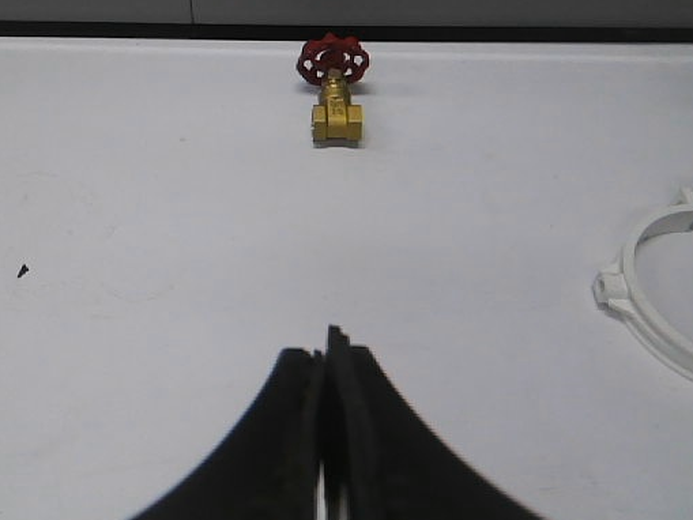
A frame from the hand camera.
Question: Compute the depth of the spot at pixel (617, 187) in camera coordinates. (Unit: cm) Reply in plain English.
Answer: Approximately 45.5 cm.

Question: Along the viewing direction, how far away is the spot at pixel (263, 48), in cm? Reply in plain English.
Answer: Maybe 52.3 cm.

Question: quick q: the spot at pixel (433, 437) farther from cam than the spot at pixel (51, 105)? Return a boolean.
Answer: False

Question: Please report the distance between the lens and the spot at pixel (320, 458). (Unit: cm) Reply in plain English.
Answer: 10.3 cm, roughly.

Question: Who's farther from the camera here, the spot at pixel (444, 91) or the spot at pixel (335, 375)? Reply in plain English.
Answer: The spot at pixel (444, 91) is the more distant one.

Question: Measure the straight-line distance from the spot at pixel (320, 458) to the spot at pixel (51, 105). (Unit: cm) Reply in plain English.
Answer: Looks like 43.9 cm.

